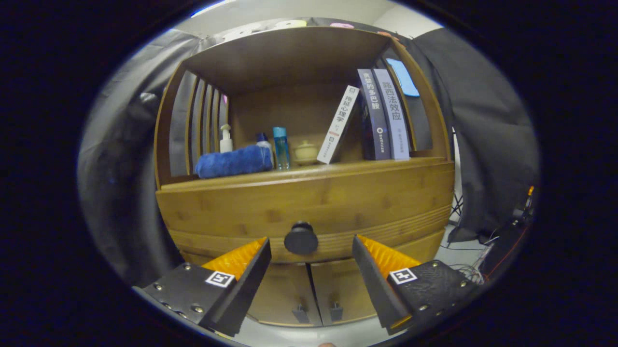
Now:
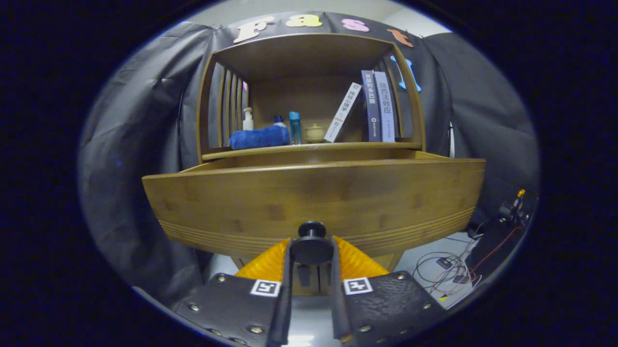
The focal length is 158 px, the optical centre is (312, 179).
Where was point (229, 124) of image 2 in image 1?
[201, 145]
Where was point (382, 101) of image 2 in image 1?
[389, 105]
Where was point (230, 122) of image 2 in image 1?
[201, 143]
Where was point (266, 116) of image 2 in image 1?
[249, 135]
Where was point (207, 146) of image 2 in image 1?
[168, 174]
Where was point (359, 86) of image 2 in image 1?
[356, 90]
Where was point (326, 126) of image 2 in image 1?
[318, 142]
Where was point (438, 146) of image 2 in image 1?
hidden
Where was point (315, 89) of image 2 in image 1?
[303, 99]
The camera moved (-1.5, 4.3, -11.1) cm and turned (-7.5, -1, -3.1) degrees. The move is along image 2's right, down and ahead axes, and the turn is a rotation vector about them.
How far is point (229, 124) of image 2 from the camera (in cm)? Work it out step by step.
Match in image 1: (201, 145)
Lens distortion: too large to triangulate
Depth: about 44.5 cm
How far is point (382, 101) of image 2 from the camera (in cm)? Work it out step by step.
Match in image 1: (389, 105)
Lens distortion: too large to triangulate
Depth: about 35.1 cm
